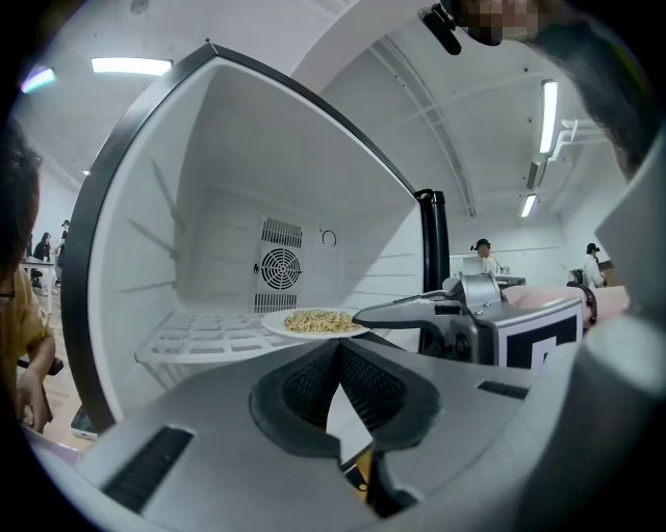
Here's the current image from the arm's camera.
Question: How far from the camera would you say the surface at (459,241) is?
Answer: 156.9 inches.

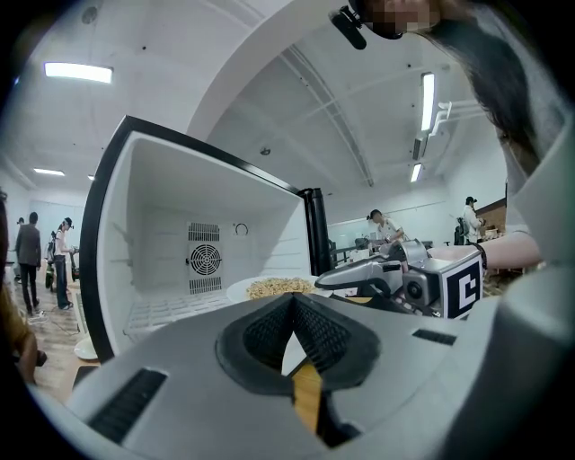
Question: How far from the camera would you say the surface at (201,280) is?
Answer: 11.9 inches.

